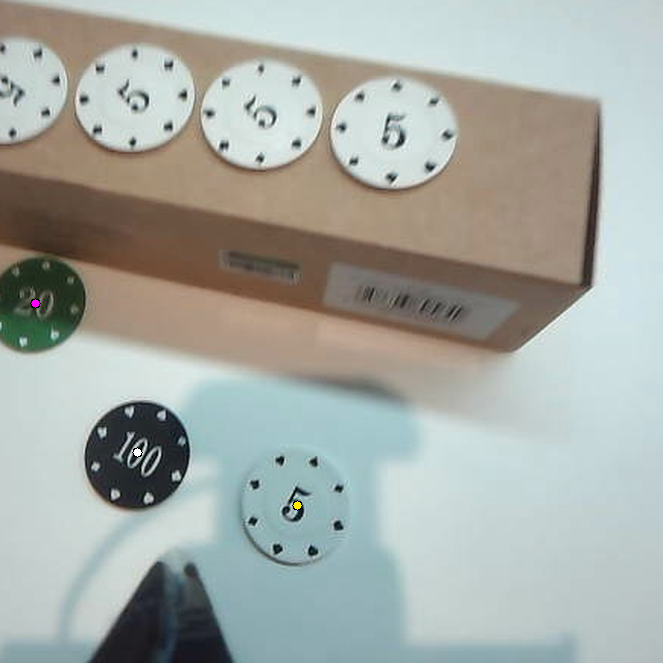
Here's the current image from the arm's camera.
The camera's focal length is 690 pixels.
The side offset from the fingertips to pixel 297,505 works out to 2.8 centimeters to the right.
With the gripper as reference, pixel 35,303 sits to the left.
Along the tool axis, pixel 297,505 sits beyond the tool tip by 10.9 centimeters.
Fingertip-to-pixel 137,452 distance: 16.2 centimeters.
